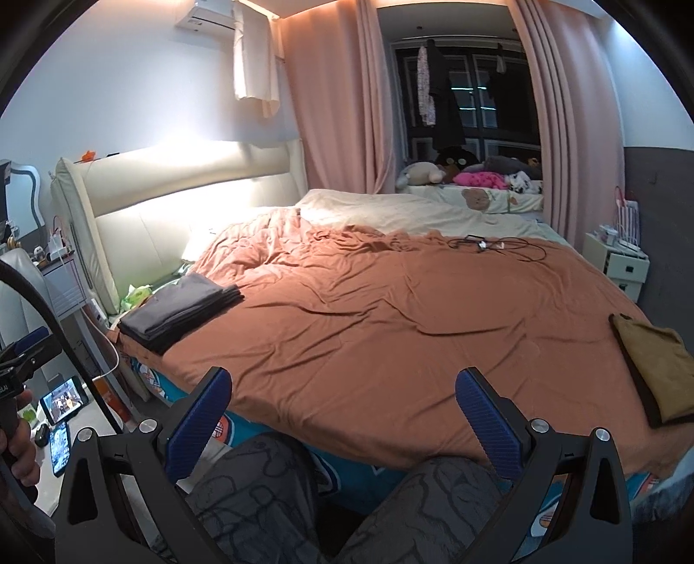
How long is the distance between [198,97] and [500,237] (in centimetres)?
190.9

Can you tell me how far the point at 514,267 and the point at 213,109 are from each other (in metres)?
1.86

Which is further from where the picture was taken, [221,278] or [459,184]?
[459,184]

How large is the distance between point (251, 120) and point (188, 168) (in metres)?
0.77

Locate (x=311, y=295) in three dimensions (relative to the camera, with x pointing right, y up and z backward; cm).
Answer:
(-9.5, 0.3, -77.1)

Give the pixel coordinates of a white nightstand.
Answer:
[620,264]

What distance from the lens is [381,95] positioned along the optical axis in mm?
1484

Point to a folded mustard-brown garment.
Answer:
(656, 367)

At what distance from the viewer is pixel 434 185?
5.914 ft

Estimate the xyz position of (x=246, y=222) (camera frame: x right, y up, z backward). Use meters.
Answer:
(-0.480, 0.361, -1.264)

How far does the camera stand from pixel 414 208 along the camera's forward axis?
1392mm

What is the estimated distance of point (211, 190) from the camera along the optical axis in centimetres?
130.1

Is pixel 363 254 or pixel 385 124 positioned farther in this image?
pixel 385 124

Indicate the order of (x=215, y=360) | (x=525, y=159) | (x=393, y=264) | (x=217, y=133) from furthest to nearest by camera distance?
1. (x=525, y=159)
2. (x=217, y=133)
3. (x=393, y=264)
4. (x=215, y=360)

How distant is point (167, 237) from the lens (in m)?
1.05

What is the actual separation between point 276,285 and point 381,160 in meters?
1.28

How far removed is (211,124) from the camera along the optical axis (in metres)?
1.35

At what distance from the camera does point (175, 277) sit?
1.15 meters

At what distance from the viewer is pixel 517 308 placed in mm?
581
